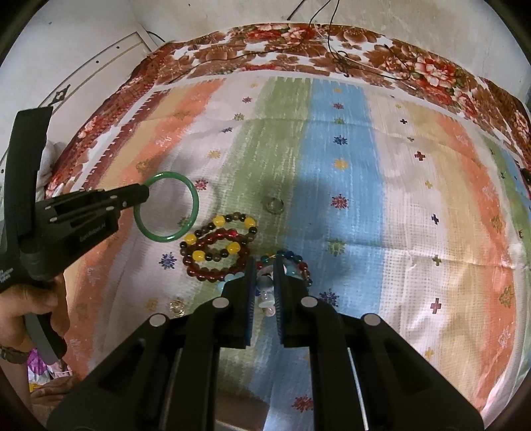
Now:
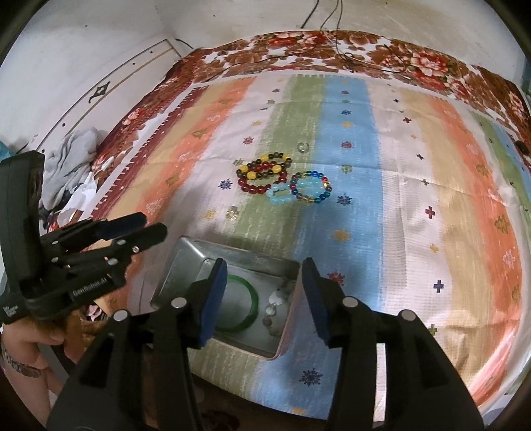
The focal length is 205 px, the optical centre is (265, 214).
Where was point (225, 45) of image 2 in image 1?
[198, 38]
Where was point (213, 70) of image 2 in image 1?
[179, 68]
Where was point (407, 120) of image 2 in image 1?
[419, 156]
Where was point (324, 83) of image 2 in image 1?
[311, 91]
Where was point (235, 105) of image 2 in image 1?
[192, 122]
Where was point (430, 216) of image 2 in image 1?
[435, 311]
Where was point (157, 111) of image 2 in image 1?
[111, 122]
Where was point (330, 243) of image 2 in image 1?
[302, 364]
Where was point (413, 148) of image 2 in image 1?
[427, 205]
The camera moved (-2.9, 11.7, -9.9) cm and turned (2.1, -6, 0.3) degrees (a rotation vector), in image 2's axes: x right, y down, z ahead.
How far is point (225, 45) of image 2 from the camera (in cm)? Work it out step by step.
Same point in image 1: (198, 38)
Lens distortion: too large to triangulate
Estimated depth ≈ 80.3 cm
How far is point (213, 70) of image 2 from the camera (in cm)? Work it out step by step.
Same point in image 1: (179, 68)
Lens distortion: too large to triangulate
Estimated depth ≈ 70.6 cm
